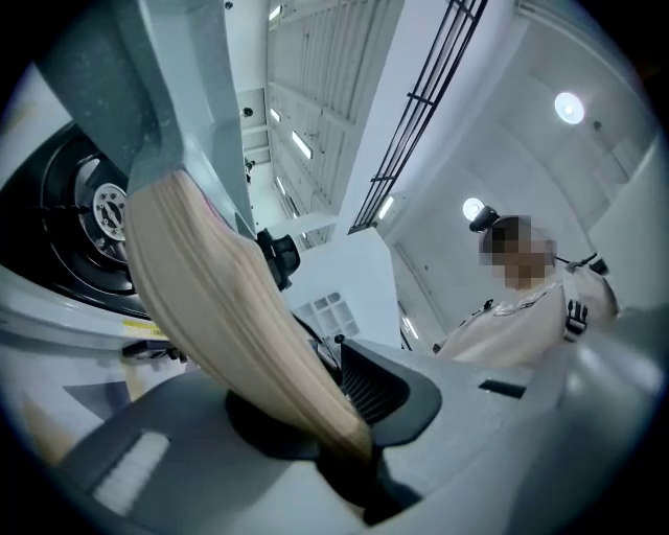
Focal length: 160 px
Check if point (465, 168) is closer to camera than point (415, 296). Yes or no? Yes.
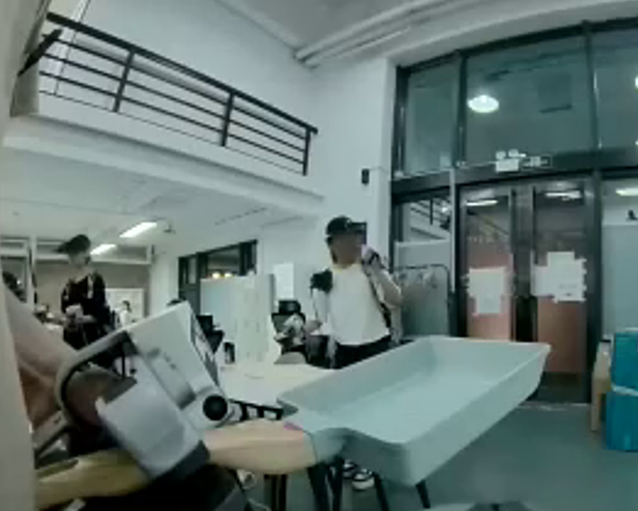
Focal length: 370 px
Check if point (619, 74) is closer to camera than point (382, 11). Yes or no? Yes.
